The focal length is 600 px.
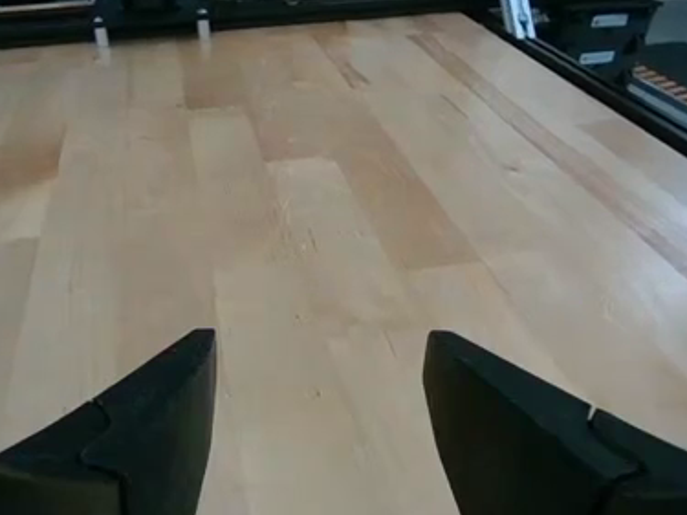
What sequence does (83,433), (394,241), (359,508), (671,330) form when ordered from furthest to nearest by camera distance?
(394,241) > (671,330) > (359,508) > (83,433)

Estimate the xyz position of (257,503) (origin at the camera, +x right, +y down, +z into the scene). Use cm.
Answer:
(-3.1, 8.6, 20.7)

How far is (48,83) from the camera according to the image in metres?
0.512

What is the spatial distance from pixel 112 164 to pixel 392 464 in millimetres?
286

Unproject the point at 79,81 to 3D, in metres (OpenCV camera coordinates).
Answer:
(-0.243, -0.162, 0.517)

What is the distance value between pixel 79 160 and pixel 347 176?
18.9 centimetres

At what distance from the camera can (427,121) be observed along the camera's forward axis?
467 mm

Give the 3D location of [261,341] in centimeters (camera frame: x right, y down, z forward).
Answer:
(-3.8, 3.8, 26.9)

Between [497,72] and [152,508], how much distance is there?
0.552 metres

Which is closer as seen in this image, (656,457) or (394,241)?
(656,457)

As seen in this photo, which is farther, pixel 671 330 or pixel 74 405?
pixel 671 330

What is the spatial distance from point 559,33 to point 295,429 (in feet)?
2.218

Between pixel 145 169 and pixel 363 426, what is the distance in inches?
9.64

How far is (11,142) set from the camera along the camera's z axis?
417 millimetres

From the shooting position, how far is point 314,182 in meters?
0.386

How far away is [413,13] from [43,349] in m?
0.589

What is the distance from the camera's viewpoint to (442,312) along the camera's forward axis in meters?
0.293

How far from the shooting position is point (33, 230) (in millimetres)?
330

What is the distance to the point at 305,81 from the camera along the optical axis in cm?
52.9

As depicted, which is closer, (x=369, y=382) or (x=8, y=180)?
(x=369, y=382)

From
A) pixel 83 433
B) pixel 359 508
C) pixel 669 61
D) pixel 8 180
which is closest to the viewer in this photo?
pixel 83 433

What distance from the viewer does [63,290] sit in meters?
0.289

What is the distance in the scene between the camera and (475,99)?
502mm
